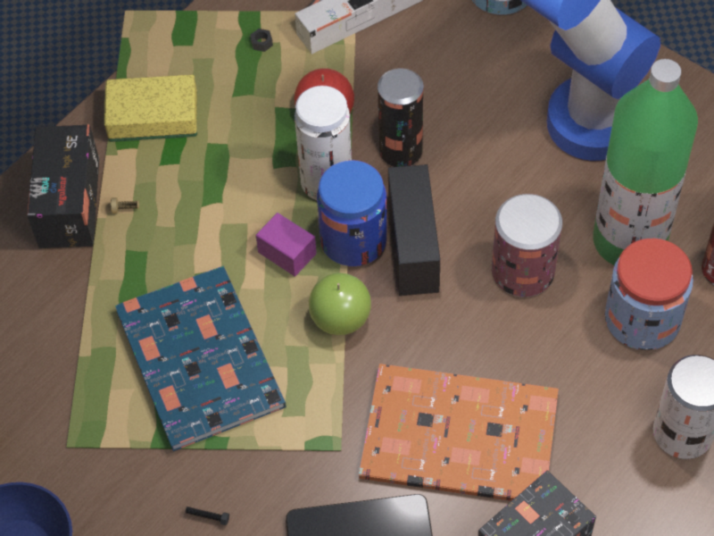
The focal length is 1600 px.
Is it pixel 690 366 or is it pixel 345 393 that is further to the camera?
pixel 345 393

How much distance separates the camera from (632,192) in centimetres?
174.7

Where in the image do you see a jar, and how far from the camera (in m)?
[649, 294], 1.726 m

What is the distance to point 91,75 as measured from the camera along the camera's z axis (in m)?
2.932

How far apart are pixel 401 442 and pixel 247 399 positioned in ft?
0.581

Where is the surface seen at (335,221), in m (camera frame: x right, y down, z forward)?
(-0.025, -0.053, 1.804)

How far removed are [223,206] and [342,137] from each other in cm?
19.1

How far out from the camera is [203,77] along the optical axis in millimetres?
2039

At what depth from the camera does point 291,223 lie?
1868 millimetres

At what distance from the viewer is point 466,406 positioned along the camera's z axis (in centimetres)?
177.2

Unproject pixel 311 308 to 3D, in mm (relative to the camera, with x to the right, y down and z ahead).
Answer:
(-52, 46, 1804)

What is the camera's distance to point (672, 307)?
1739 mm

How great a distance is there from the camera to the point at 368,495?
1.729m

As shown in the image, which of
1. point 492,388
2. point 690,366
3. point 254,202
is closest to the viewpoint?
point 690,366

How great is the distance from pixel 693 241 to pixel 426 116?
0.365 m

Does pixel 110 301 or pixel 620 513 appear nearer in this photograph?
pixel 620 513

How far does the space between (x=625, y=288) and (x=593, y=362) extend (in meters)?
0.113

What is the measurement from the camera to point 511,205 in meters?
1.793
